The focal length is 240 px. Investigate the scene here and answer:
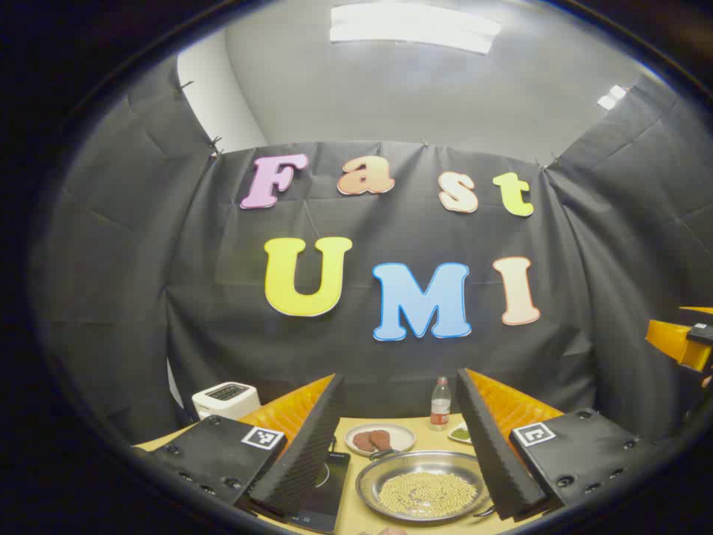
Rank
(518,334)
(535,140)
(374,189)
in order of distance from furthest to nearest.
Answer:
(535,140), (374,189), (518,334)

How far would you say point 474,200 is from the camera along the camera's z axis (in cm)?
95.7

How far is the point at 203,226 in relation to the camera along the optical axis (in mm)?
979

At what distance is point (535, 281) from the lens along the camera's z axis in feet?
2.57

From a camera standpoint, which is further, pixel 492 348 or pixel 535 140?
pixel 535 140

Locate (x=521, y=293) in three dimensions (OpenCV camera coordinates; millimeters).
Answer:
(649, 116, 771)

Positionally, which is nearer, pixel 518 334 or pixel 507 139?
pixel 518 334

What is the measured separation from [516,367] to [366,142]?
1.41 m

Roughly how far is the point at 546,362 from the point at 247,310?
1.21m

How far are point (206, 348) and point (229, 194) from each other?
827 mm

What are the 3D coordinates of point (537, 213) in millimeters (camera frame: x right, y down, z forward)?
(861, -308, 878)

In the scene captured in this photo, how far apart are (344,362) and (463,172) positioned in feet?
3.66

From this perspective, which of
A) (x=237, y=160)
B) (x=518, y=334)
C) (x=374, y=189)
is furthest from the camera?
(x=237, y=160)

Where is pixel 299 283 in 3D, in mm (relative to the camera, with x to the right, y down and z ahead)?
(-216, 67, 880)

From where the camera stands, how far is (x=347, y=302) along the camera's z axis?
0.84 meters

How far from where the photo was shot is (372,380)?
0.76 m

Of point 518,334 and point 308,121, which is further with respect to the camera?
point 308,121

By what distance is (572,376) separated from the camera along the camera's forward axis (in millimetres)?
475

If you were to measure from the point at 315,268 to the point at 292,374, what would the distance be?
0.46m

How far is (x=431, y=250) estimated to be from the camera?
0.89 m

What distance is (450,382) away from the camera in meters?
0.72

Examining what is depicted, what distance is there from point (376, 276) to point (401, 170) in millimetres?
599

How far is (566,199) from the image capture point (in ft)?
2.38
